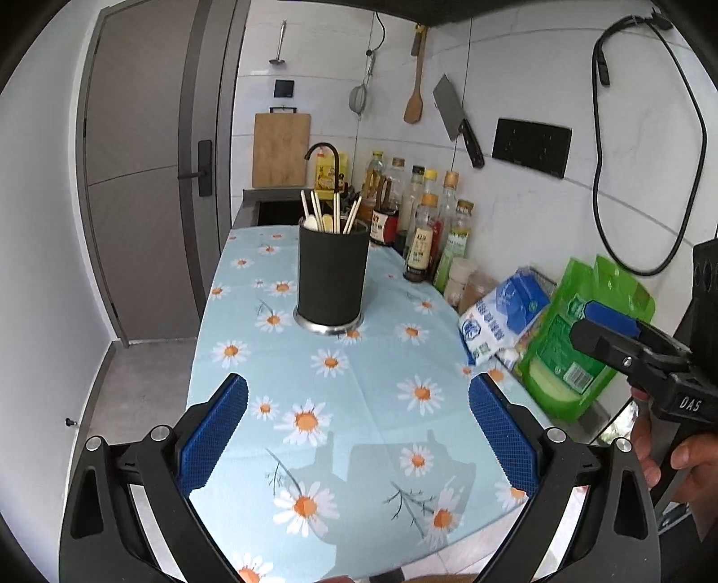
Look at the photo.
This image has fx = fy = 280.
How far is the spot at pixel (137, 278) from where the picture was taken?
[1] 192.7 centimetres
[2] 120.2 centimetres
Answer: [2]
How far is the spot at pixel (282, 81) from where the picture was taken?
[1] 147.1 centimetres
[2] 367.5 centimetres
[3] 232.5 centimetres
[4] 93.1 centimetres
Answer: [4]
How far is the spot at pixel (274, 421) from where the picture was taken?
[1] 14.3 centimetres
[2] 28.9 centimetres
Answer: [2]
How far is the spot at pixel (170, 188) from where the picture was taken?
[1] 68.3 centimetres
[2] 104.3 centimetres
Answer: [2]
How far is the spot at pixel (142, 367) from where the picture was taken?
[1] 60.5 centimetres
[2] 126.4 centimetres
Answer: [2]
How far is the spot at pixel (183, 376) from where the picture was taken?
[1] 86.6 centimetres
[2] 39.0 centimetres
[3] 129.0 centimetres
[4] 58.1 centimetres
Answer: [3]
